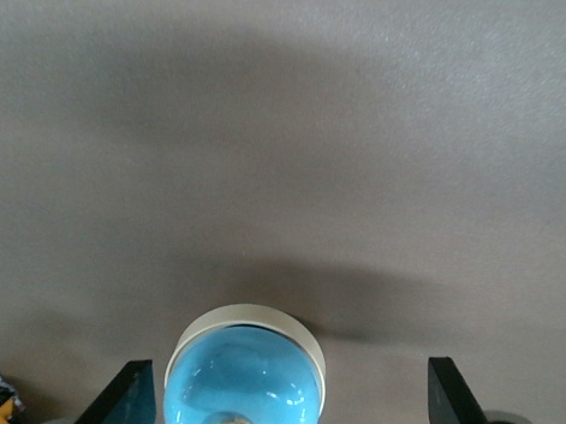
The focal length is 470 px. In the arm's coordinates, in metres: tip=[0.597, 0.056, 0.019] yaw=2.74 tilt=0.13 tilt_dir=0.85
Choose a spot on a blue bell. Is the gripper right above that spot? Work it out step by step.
Blue bell: at (244, 407)
Spot straight below the gripper: (290, 366)
Error right in the image: about -0.014 m
Error up in the image: about -0.008 m
Image right, in the arm's axes = (cos(yaw), sin(yaw)) = (cos(2.74), sin(2.74)) = (-0.920, 0.391)
Image up, in the arm's axes = (-sin(yaw), cos(yaw)) = (-0.391, -0.920)
Move = error right * image right + error up * image up = -0.014 * (-0.920, 0.391) + (-0.008) * (-0.391, -0.920) = (0.016, 0.002) m
Goal = tip + move = (0.597, 0.056) + (0.016, 0.002) = (0.613, 0.058) m
Distance to move = sqrt(0.016^2 + 0.002^2) = 0.016 m
Lined up (within 0.02 m)? 0.016 < 0.02, so yes
